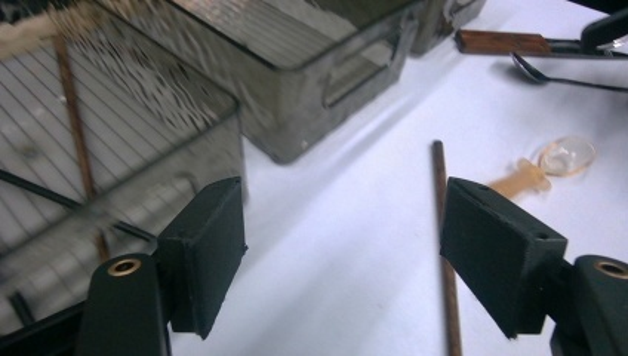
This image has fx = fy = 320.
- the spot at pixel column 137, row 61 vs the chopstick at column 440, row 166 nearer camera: the spot at pixel column 137, row 61
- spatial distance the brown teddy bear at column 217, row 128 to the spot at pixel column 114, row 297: no brown teddy bear in this image
